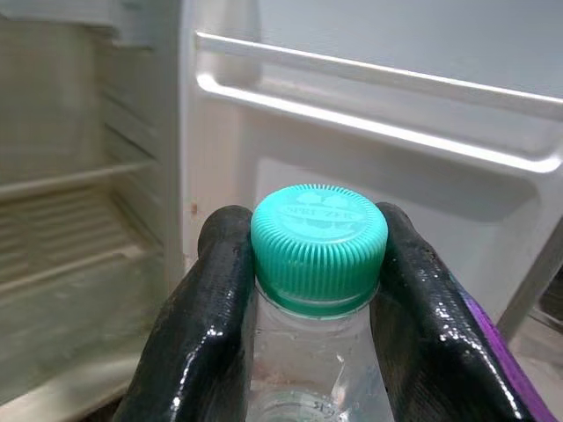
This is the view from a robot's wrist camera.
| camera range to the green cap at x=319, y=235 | 72 mm. |
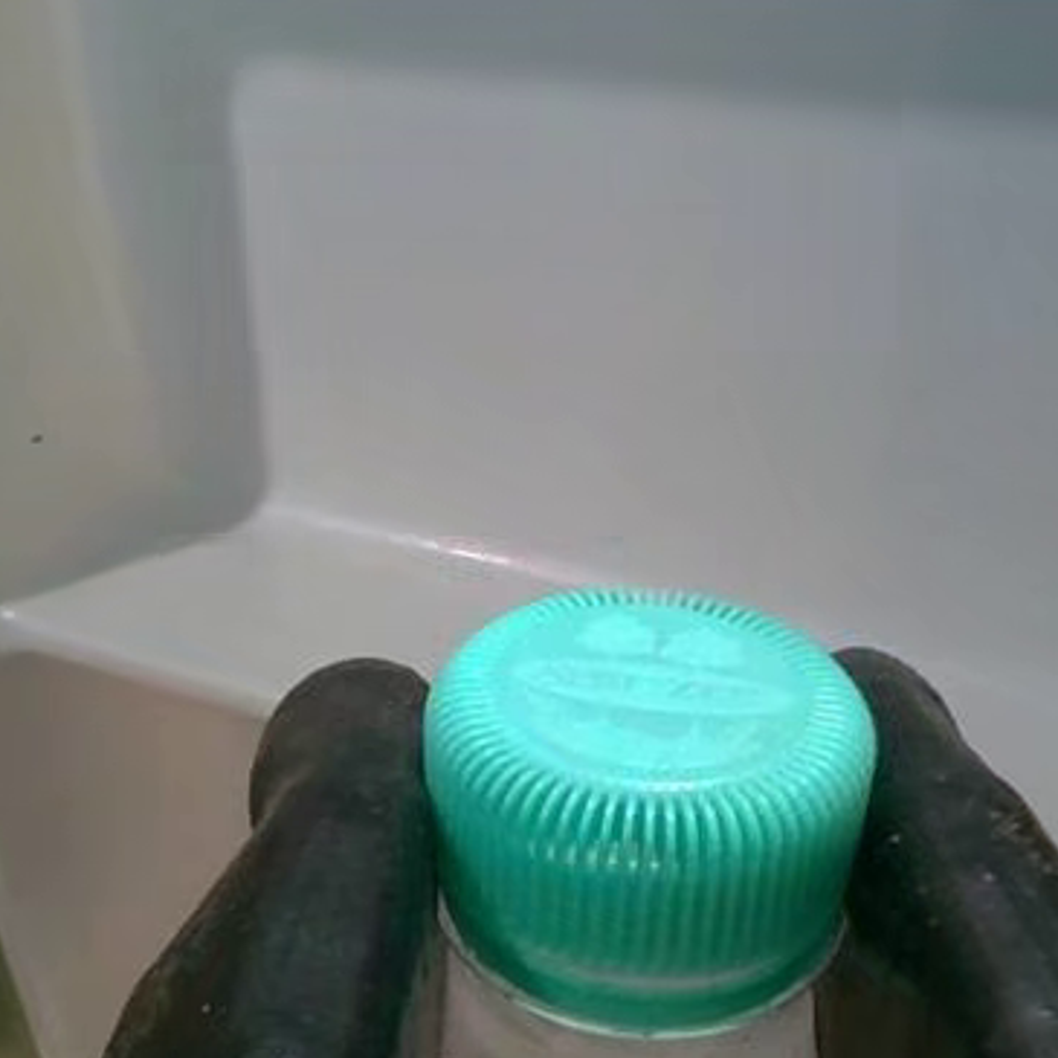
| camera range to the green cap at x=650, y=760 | 72 mm. |
